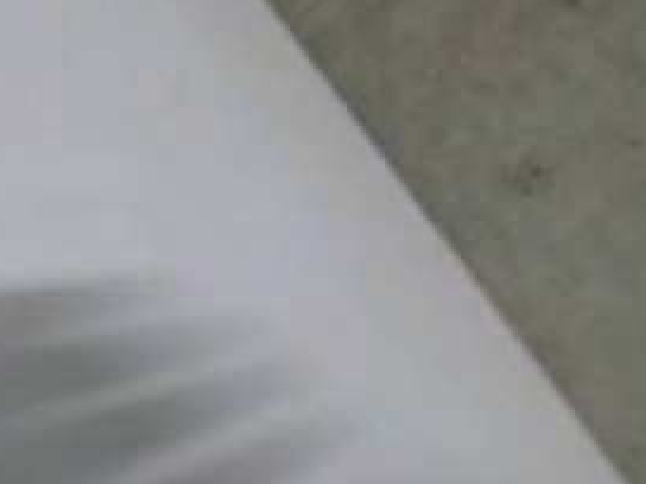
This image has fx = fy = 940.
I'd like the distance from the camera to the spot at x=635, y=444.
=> About 622 mm from the camera.
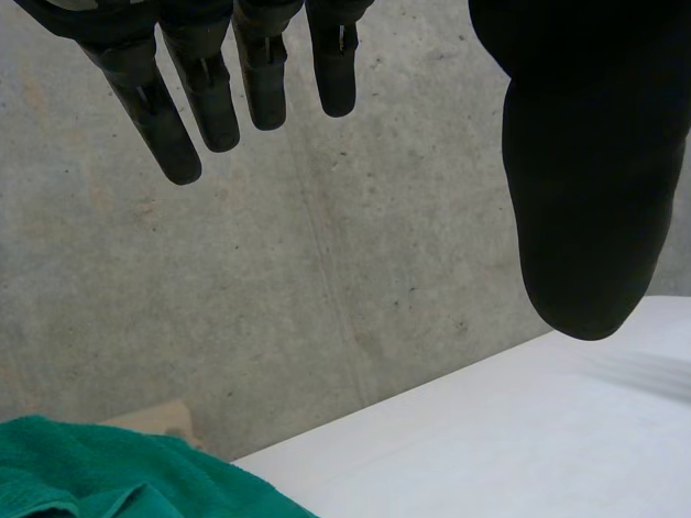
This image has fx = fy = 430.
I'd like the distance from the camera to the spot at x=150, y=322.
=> About 637 mm from the camera.
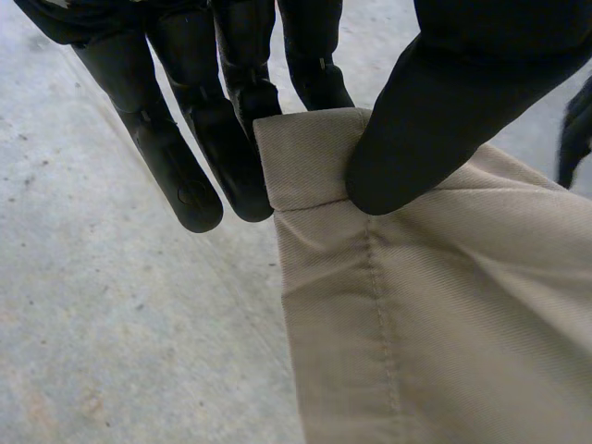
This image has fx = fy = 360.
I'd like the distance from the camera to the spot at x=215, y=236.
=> About 629 mm from the camera.
